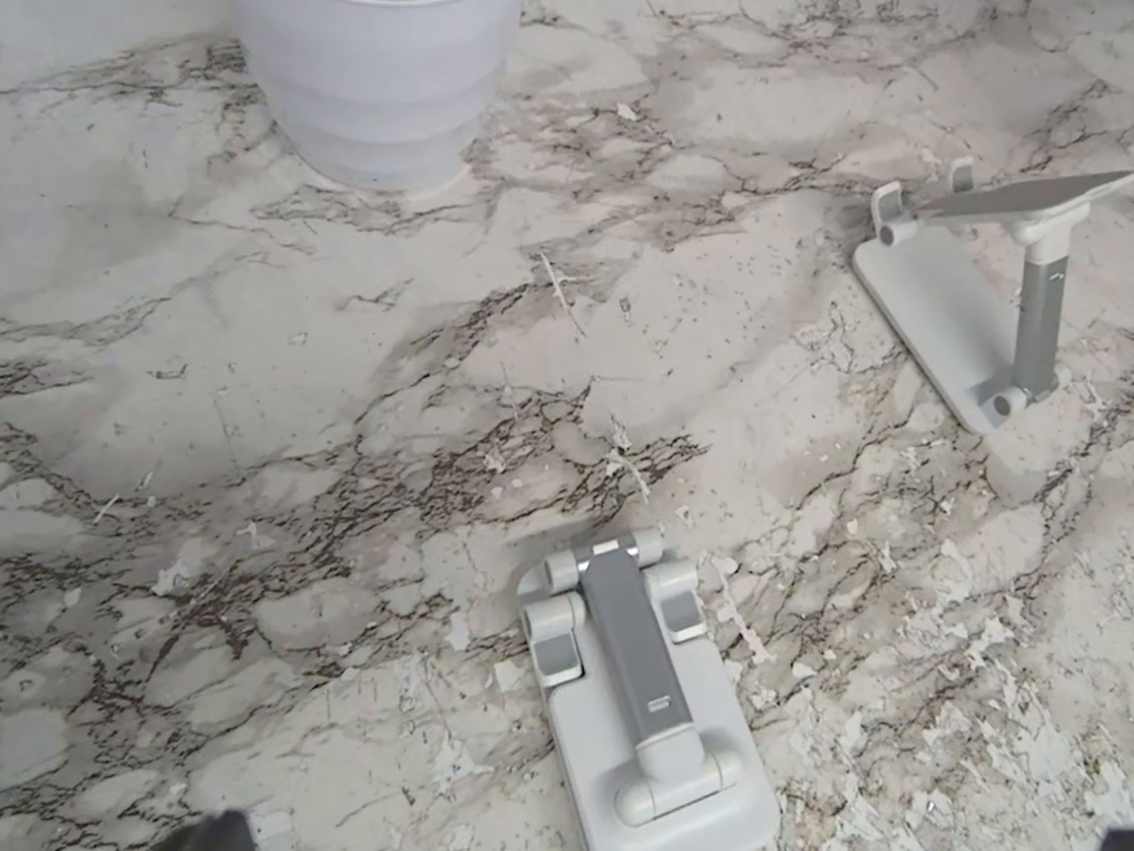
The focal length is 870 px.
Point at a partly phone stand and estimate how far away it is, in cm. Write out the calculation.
Pixel: (662, 766)
Edges: (556, 739), (733, 690)
Apparent size = sqrt((733 - 556)^2 + (739 - 690)^2) = 184 px
True size ≈ 6.5 cm
Depth = focal length * true size / apparent size = 870 * 6.5 / 184 = 30.7 cm
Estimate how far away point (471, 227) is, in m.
0.408
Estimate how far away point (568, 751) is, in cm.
29.3
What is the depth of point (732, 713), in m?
0.312
